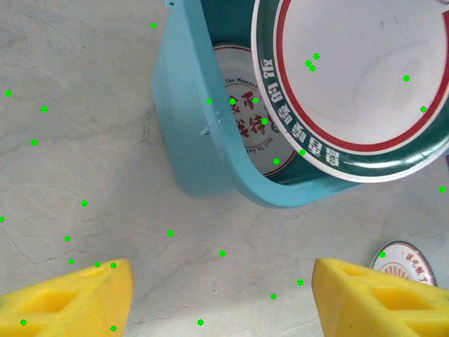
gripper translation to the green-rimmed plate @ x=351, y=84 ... Right by 9.5 cm, then up by 4.0 cm, then forward by 13.8 cm
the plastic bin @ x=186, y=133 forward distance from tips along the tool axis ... 18.0 cm
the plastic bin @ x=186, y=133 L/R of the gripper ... Left
